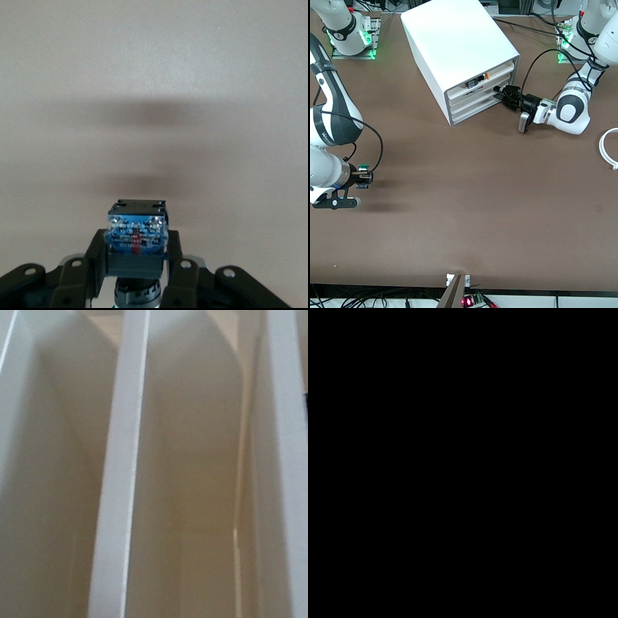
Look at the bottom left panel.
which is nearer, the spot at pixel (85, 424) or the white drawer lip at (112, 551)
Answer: the white drawer lip at (112, 551)
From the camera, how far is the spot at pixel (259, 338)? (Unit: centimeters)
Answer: 22.8 centimeters
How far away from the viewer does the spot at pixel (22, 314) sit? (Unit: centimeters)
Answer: 24.4 centimeters
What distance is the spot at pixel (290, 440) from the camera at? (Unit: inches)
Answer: 6.9 inches
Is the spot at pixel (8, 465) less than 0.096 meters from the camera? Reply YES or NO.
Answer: NO
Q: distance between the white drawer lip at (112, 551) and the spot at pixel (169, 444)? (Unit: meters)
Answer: 0.177 meters
